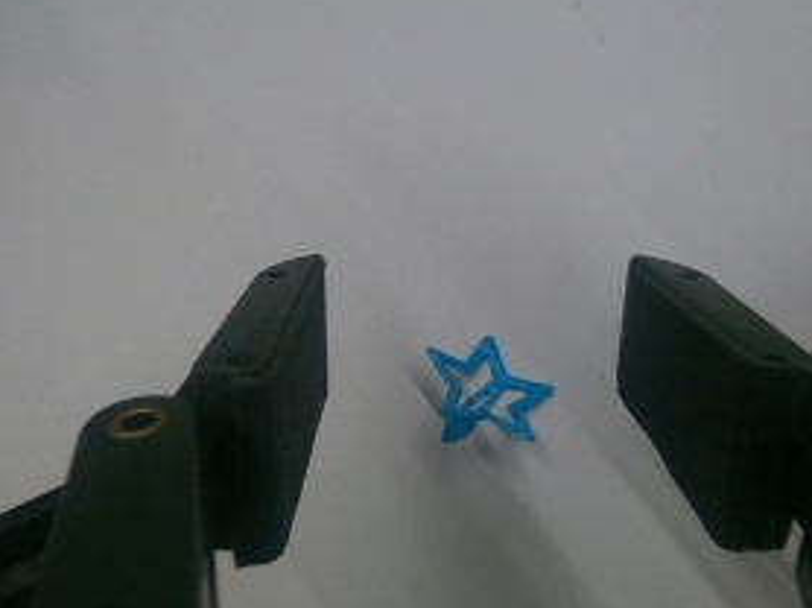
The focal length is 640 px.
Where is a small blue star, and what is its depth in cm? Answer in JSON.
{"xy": [462, 413], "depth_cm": 14.4}
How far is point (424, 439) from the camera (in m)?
0.14
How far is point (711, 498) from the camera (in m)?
0.07
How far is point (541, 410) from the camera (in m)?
0.14
